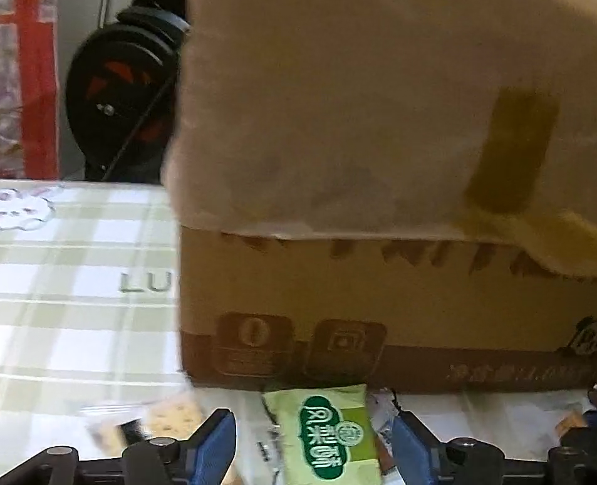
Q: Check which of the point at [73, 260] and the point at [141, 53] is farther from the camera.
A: The point at [141, 53].
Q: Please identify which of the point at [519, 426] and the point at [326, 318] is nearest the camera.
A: The point at [326, 318].
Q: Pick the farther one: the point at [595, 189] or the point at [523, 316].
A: The point at [523, 316].
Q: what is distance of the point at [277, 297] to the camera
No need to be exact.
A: 8 in.
